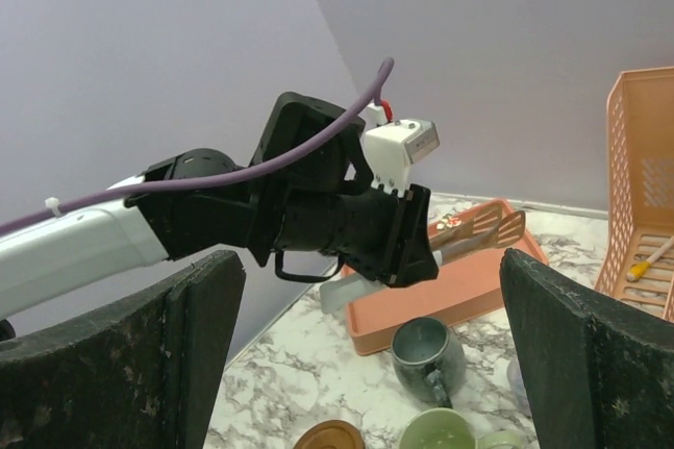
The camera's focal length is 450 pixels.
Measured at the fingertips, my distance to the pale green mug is 42.9 cm.
